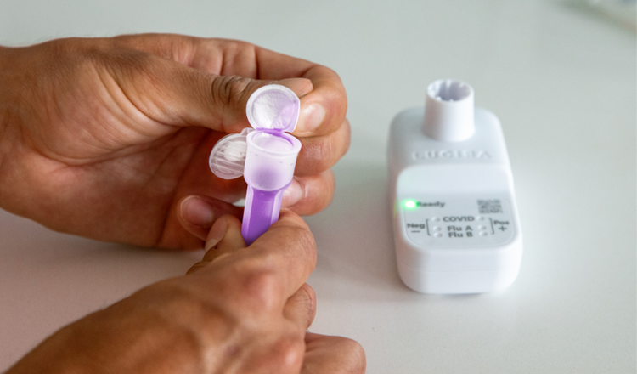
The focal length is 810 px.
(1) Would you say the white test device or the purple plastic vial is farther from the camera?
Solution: The farther one is the white test device.
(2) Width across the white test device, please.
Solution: Roughly 50 mm.
